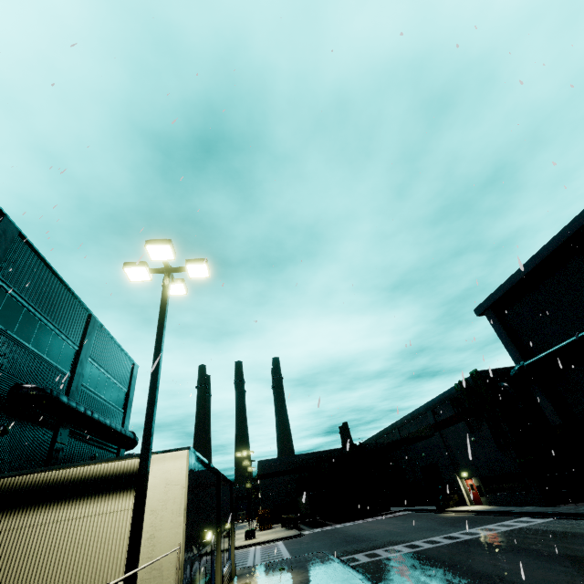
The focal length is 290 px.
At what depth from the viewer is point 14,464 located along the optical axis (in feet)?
40.1

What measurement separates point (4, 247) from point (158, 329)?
32.5 feet

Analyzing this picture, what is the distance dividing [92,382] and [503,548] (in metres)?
25.2

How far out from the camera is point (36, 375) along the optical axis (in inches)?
546

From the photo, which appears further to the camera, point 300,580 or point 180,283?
point 300,580

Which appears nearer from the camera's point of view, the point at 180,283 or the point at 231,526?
the point at 180,283

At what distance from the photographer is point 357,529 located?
31344 millimetres

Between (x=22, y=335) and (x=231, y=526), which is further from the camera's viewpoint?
(x=231, y=526)

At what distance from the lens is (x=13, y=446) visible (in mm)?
12234

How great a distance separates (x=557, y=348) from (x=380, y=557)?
18.1 m

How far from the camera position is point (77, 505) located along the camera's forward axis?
23.6 feet

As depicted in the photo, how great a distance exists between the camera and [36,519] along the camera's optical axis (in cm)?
696

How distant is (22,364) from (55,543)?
31.0ft

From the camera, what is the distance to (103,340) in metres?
20.5

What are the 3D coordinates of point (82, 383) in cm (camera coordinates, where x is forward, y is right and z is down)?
(1758, -1261, 552)

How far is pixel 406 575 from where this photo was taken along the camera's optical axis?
13.7 m

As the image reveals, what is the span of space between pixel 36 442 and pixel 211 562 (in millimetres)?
9621

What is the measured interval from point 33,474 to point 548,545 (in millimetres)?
21791

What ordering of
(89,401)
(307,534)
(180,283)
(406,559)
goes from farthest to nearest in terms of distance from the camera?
(307,534)
(89,401)
(406,559)
(180,283)

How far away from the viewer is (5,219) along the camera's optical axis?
1240 cm

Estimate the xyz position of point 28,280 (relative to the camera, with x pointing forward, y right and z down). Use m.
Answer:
(13.76, -12.40, -0.54)

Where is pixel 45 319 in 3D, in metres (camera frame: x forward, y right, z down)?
(14.70, -12.42, 1.40)

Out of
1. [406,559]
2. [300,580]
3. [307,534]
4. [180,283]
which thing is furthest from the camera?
[307,534]
